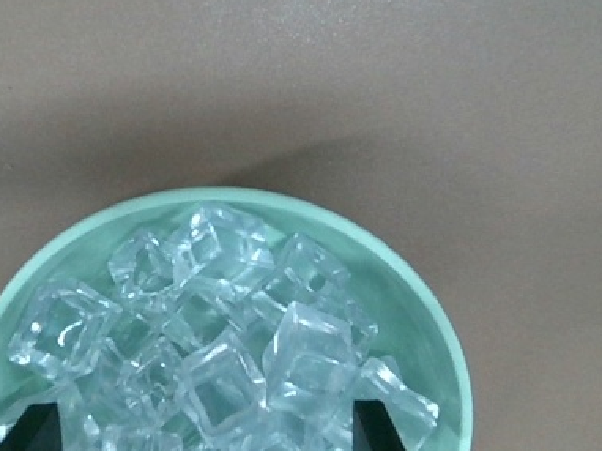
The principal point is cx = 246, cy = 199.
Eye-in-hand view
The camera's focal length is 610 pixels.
Using the camera axes x right, y down, z forward, what are the x, y, z coordinates of the ice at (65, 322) in m?
=> [-0.052, 0.035, 0.174]
